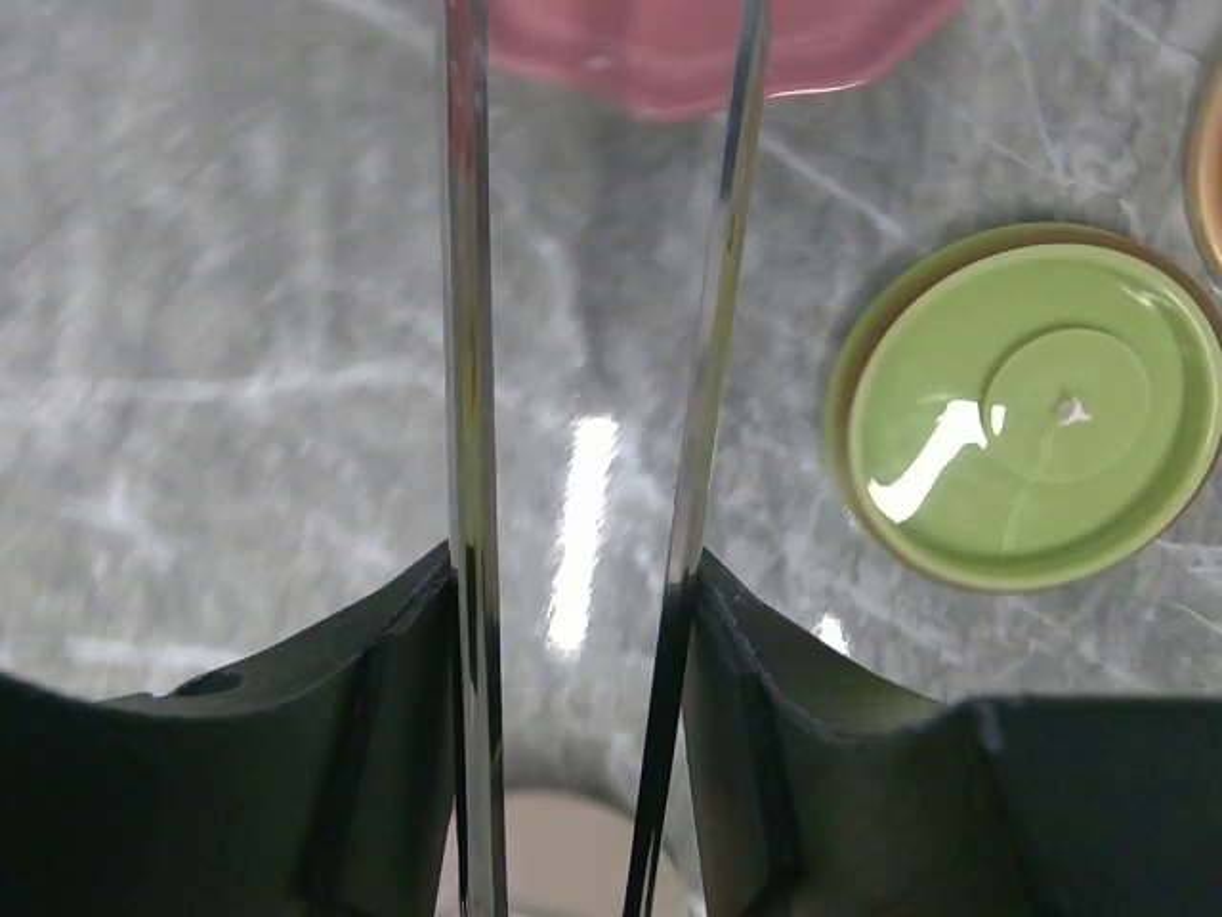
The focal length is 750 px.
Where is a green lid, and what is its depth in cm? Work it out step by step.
Pixel: (1033, 428)
Edges: (1031, 245), (1031, 587)
Size in pixels = 587 - 245 = 342 px
True size: about 10.4 cm
Distance = focal length * true size / size in pixels = 750 * 10.4 / 342 = 22.8 cm
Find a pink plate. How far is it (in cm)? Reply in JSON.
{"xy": [652, 56], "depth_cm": 20.2}
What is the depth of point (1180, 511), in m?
0.222
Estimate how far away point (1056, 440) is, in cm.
22.1
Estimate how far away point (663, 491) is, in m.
0.252
